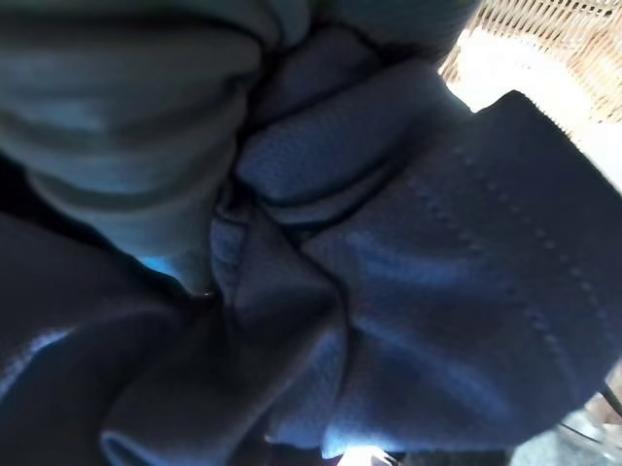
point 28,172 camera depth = 7.1 centimetres
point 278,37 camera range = 6.5 centimetres
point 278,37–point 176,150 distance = 3.2 centimetres
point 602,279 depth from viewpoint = 6.7 centimetres
